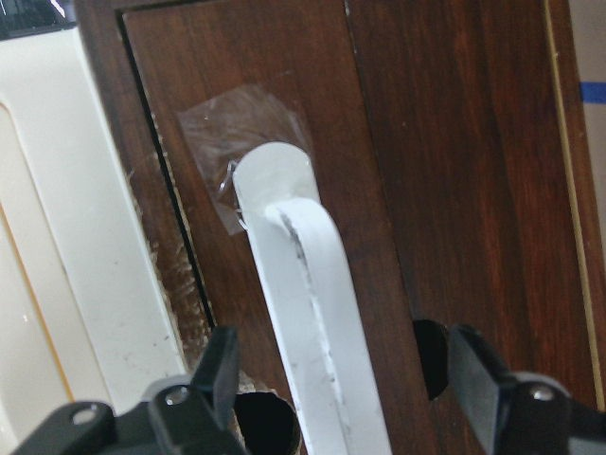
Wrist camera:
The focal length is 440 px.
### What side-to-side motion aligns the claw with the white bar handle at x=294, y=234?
That's 16mm left.

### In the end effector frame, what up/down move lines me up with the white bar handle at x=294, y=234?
Nudge it 40mm up.

